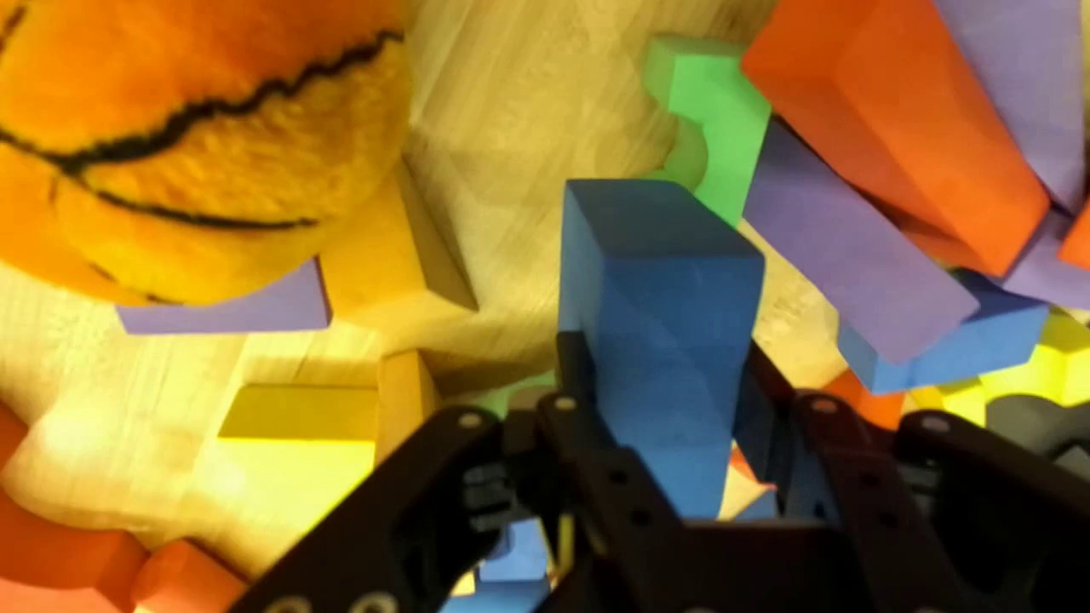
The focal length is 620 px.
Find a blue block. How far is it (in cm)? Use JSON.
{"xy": [680, 316], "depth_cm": 13.5}
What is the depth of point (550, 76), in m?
0.23
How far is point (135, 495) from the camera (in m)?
0.34
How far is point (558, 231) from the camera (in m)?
0.27
